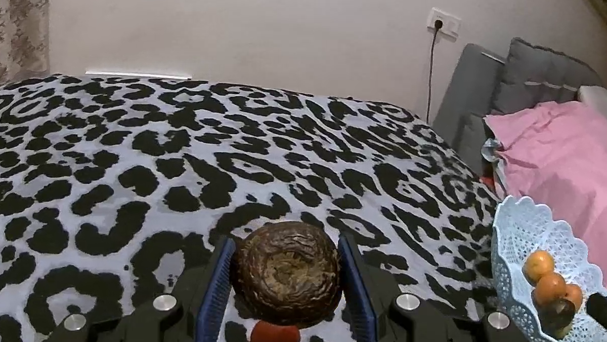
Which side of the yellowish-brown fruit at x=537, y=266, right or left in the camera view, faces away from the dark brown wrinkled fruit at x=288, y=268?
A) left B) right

B

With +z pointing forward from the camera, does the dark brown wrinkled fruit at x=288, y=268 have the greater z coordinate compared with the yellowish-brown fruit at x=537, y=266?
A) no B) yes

A

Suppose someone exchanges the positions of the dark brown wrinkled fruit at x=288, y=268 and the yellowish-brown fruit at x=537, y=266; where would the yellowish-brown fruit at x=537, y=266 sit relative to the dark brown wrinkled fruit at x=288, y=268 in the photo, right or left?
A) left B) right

A

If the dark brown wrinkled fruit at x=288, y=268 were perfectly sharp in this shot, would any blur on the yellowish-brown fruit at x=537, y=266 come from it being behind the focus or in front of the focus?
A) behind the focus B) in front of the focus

A

